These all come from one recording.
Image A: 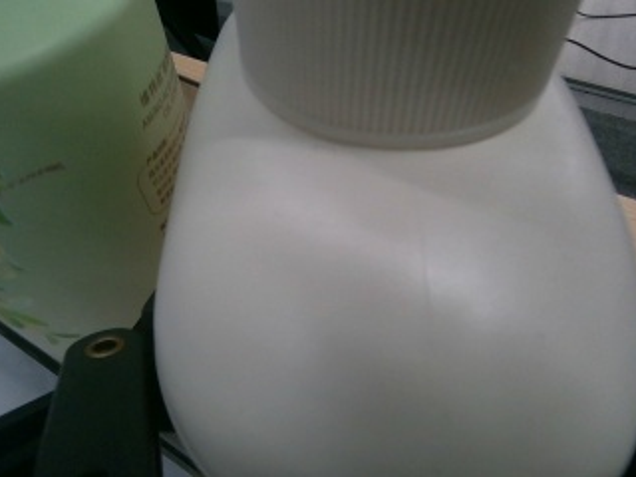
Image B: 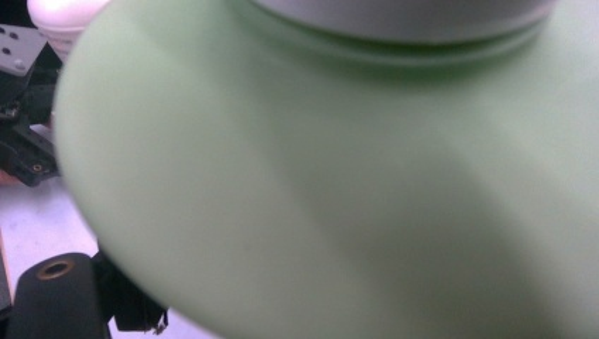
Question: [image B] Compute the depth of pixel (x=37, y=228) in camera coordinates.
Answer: Approx. 10.6 inches.

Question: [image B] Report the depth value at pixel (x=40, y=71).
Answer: Approx. 11.2 inches.

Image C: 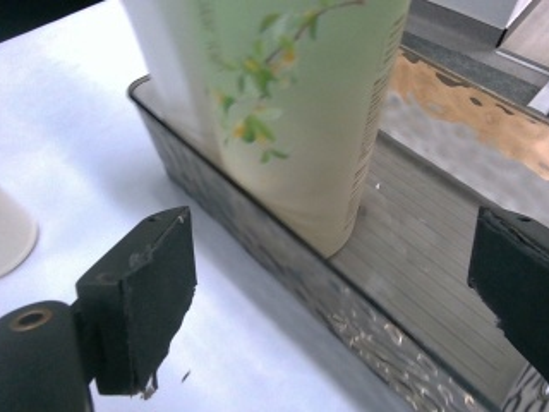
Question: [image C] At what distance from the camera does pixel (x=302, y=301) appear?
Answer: Approx. 8.5 inches.

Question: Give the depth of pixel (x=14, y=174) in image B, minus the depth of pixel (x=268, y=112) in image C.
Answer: 4.5 inches.

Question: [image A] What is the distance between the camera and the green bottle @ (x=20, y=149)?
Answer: Approx. 2.9 inches.

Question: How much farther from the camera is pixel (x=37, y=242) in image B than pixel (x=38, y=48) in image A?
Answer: 7.6 inches.

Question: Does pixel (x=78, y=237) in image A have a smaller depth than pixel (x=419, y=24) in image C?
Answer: Yes.

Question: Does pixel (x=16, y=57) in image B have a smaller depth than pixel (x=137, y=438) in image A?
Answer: No.

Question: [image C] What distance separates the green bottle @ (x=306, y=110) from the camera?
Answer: Approx. 5.0 inches.

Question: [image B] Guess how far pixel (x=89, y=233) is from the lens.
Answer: Approx. 10.6 inches.

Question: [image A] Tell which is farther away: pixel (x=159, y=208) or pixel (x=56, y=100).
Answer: Pixel (x=159, y=208).

